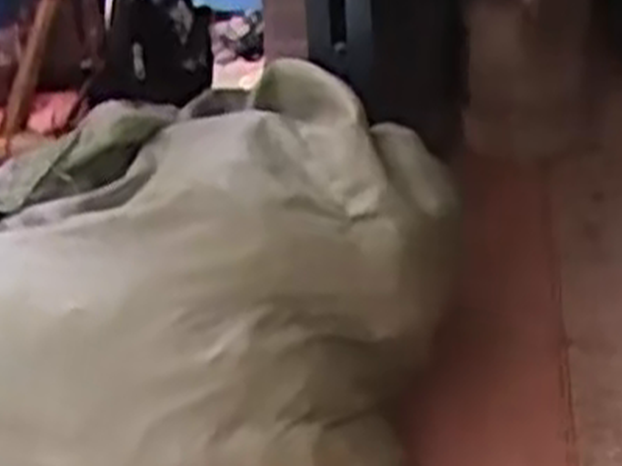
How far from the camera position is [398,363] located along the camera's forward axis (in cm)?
123.5

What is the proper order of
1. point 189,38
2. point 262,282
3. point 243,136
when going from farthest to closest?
point 189,38
point 243,136
point 262,282

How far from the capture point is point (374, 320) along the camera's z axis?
1.187 meters

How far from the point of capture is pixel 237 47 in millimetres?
2593

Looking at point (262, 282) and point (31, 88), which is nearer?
point (262, 282)

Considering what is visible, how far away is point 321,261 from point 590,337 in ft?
1.808

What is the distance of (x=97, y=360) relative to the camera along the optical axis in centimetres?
113.1

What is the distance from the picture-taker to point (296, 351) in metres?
1.141

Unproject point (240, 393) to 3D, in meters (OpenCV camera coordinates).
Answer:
(-0.069, 0.157, 1.110)

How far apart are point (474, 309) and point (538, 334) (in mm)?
139

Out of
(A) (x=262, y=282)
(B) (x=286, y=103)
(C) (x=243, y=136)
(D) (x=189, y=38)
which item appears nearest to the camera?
(A) (x=262, y=282)

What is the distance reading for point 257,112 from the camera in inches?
51.68

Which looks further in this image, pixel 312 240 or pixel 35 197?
pixel 35 197

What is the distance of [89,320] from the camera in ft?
3.697

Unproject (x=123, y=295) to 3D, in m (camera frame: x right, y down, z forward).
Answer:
(-0.183, 0.062, 1.127)

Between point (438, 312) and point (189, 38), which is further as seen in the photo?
point (189, 38)

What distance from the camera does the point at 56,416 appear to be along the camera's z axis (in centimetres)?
115.0

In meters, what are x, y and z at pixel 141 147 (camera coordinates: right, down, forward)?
(-0.203, -0.102, 1.387)

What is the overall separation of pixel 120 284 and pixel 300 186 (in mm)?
207

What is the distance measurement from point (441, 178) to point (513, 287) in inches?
8.75

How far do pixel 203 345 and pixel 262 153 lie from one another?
8.76 inches

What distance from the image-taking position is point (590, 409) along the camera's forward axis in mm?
1382

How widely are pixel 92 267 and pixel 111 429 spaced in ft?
0.528
